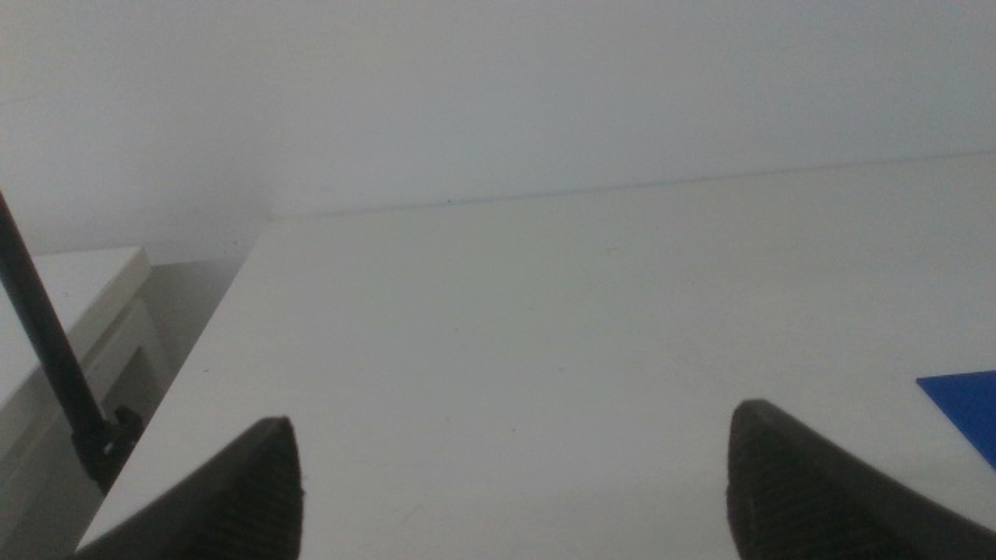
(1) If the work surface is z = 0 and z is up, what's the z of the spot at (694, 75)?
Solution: 9.6 centimeters
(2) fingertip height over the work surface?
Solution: 16.4 centimeters
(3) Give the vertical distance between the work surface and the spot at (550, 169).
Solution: 2.7 centimeters
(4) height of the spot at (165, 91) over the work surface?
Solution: 13.0 centimeters
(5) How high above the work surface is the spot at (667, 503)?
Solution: 0.0 centimeters
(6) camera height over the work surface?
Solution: 24.6 centimeters
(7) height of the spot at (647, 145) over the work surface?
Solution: 3.9 centimeters
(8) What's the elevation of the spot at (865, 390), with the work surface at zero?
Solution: 0.0 centimeters
